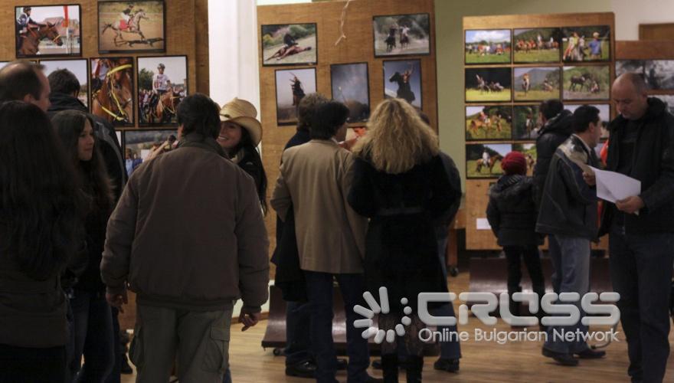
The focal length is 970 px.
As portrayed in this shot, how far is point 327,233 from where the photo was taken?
19.3ft

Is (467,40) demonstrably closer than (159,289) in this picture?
No

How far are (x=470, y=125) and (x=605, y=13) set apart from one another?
206 centimetres

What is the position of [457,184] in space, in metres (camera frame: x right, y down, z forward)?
(0.76, -0.05, 6.08)

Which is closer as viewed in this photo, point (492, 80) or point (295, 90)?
point (295, 90)

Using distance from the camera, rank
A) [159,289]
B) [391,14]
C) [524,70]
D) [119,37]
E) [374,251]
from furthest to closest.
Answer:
1. [524,70]
2. [391,14]
3. [119,37]
4. [374,251]
5. [159,289]

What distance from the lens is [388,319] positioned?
562cm

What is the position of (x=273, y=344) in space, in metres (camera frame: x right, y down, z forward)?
(-0.49, 1.18, 7.47)

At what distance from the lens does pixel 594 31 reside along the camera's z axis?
1138 centimetres

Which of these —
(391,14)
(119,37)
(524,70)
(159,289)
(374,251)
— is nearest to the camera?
(159,289)

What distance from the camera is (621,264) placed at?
5.80 metres

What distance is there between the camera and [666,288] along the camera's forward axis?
558cm

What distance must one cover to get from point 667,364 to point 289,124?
4.44 meters

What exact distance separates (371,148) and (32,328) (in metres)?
2.65

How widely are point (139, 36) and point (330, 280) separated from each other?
287cm

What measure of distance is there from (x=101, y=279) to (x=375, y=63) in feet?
18.3

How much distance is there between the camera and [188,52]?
7602mm

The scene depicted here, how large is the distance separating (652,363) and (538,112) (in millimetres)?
6411

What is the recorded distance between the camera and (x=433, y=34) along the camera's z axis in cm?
946

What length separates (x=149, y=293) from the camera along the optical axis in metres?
4.22

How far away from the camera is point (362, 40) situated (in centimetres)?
969

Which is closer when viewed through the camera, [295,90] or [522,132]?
[295,90]

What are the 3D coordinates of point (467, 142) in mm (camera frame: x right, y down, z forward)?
(1576, -587, 11711)
